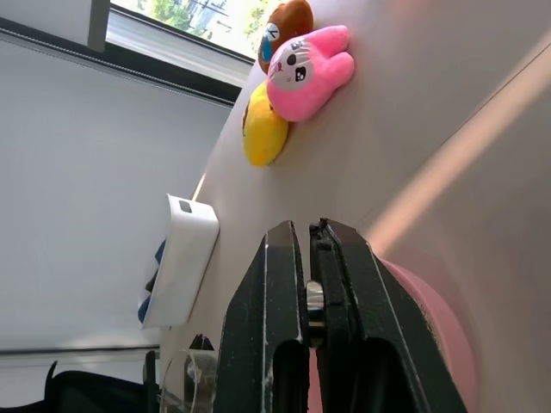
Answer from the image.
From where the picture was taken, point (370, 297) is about 6 cm away.
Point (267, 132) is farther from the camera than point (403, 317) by 36 cm.
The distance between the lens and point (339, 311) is 6 cm.
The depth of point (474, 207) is 20 cm.
